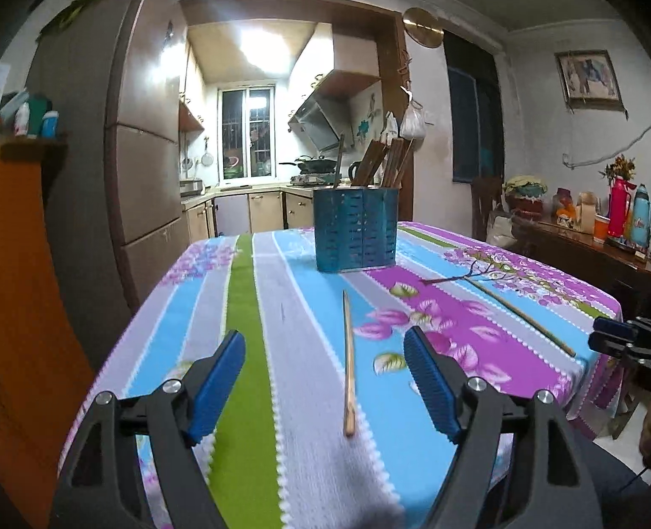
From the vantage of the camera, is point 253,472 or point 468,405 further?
point 253,472

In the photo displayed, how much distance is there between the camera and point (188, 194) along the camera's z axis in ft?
8.601

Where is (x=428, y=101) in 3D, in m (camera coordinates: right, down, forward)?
(0.665, -1.061, 1.349)

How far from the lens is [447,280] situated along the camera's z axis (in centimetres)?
38.2

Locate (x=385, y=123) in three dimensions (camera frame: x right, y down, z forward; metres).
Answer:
(0.395, -0.932, 1.504)

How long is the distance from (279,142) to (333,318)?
3.429 metres

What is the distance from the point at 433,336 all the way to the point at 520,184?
2.151m

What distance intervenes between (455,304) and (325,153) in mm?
2680

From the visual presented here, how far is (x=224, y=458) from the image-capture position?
12.3cm

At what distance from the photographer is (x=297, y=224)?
2166 mm

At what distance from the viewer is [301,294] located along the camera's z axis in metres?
0.359

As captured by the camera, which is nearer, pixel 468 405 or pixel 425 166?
pixel 468 405

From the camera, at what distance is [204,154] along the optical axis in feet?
9.412

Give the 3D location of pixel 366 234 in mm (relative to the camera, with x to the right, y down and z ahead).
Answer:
(67, -50, 423)

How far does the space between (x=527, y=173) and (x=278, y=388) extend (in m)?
2.640

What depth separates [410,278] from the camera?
39.9cm

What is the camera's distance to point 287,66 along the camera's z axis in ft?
7.974

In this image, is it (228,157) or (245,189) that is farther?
(228,157)

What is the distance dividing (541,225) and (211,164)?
3396 mm

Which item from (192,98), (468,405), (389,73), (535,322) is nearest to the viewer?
(468,405)

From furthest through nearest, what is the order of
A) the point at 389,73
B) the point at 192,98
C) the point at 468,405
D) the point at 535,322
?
the point at 192,98, the point at 389,73, the point at 535,322, the point at 468,405

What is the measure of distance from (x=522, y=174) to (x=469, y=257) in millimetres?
2167

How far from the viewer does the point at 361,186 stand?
396 millimetres
